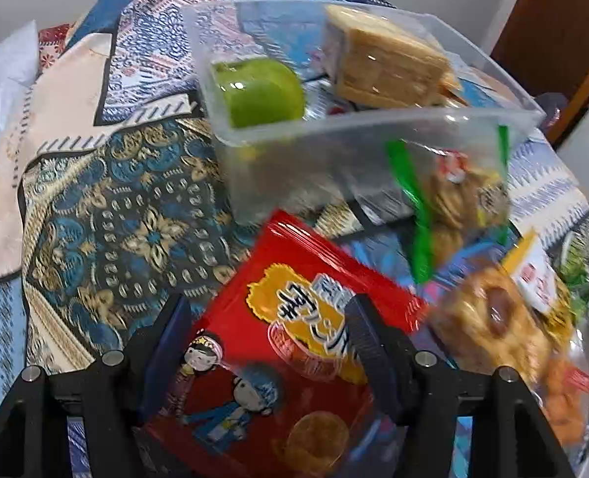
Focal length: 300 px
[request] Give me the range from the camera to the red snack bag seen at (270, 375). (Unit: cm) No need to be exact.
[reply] 10 cm
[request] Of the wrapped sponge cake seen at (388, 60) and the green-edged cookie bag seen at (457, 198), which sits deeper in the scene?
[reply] the green-edged cookie bag
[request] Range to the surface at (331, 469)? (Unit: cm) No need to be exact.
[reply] 9 cm
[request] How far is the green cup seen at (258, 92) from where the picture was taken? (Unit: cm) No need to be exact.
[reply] 11 cm
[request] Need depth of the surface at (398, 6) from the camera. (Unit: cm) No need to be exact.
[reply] 121 cm
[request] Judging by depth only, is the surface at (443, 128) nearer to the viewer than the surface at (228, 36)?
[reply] yes
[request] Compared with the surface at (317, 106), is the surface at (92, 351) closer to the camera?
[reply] yes
